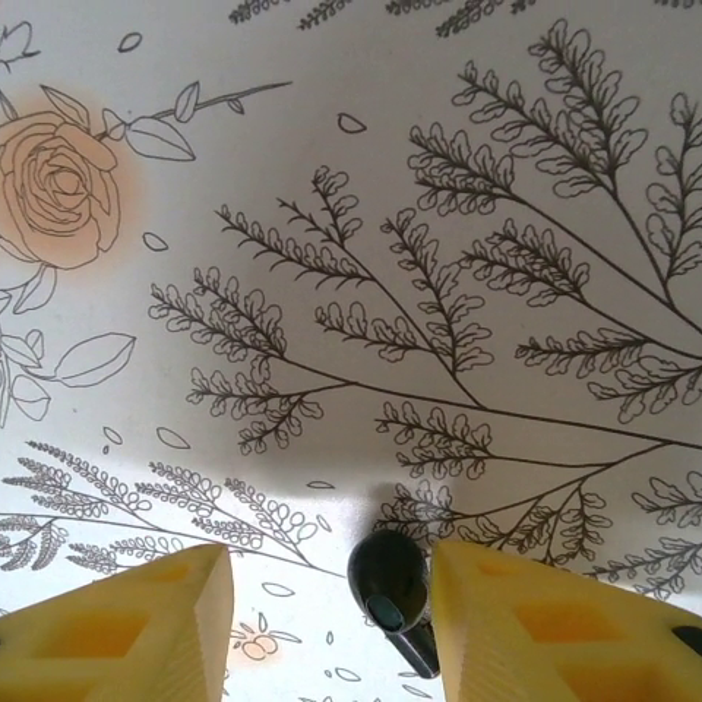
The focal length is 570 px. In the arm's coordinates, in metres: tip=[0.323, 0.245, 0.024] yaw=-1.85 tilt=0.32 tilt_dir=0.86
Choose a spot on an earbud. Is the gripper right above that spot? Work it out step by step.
Earbud: at (389, 593)
Spot straight below the gripper: (348, 527)
Gap right in the image: about 0.009 m
Gap up in the image: about -0.005 m
Image right, in the arm's axes = (cos(yaw), sin(yaw)) = (cos(-1.85), sin(-1.85)) = (-0.276, -0.961)
Image up, in the arm's axes = (-sin(yaw), cos(yaw)) = (0.961, -0.276)
Move = gap right * image right + gap up * image up = 0.009 * (-0.276, -0.961) + (-0.005) * (0.961, -0.276) = (-0.007, -0.007) m
Goal = tip + move = (0.323, 0.245) + (-0.007, -0.007) = (0.316, 0.238) m
Distance to move = sqrt((-0.007)^2 + (-0.007)^2) = 0.010 m
Lined up (within 0.02 m)? 0.010 < 0.02, so yes
